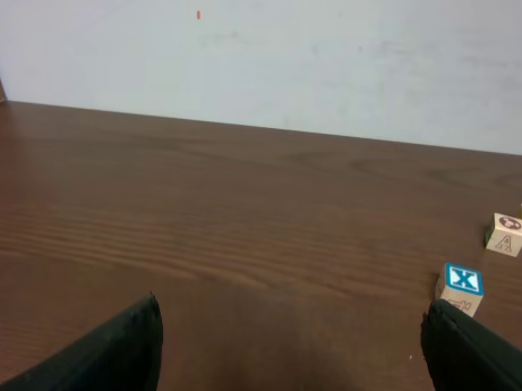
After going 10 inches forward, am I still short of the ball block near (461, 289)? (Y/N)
N.
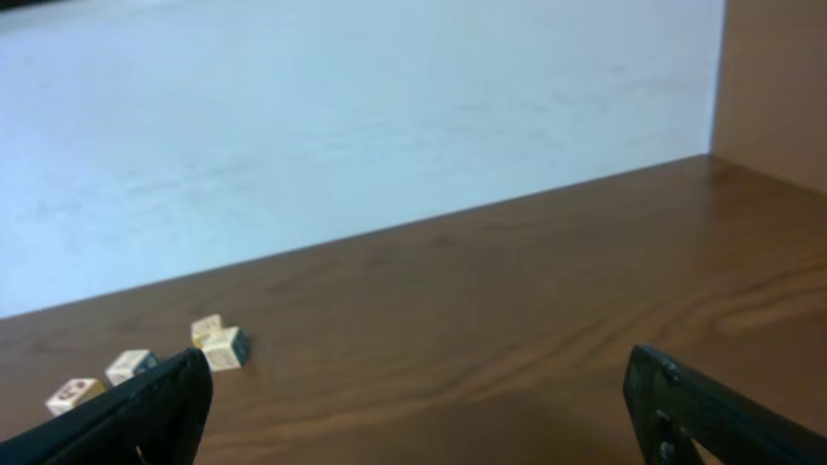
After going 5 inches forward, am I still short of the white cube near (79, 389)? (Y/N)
Y.
